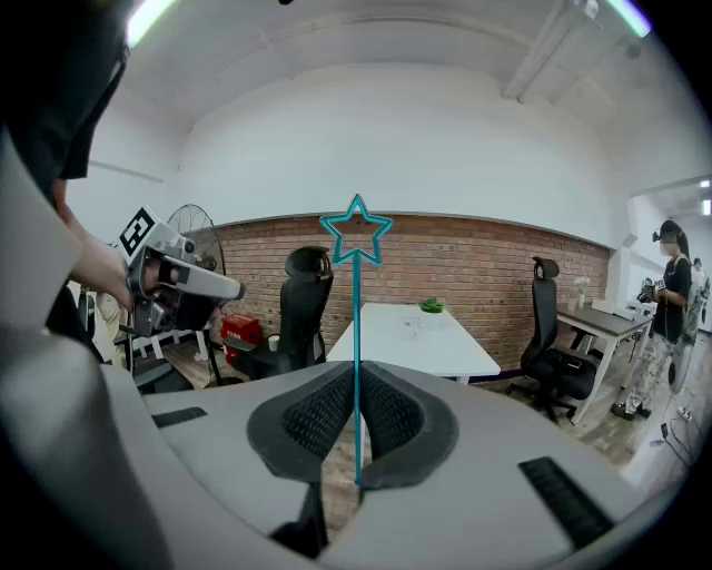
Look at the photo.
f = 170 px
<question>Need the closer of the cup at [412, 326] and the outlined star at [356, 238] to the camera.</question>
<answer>Going with the cup.</answer>
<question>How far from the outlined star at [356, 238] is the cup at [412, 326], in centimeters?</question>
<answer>Best guess: 85.0 cm.</answer>
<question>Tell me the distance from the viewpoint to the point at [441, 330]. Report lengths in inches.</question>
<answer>It's 31.5 in away.</answer>
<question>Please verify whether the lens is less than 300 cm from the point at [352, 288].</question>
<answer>Yes.</answer>
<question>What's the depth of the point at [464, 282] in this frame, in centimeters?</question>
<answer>120.0 cm.</answer>
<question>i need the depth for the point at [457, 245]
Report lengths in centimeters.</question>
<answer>That's 118.1 cm.</answer>
